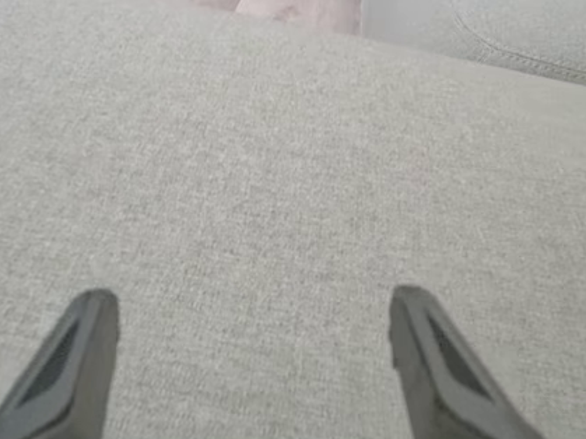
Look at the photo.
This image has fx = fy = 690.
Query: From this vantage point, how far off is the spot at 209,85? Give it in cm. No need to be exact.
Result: Around 30 cm.
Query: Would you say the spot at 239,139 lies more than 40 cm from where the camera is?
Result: No.
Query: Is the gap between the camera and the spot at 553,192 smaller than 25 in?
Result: Yes.
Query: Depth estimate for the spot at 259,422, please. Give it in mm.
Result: 167 mm.
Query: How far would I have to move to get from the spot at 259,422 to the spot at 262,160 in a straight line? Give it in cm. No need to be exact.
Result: About 12 cm.
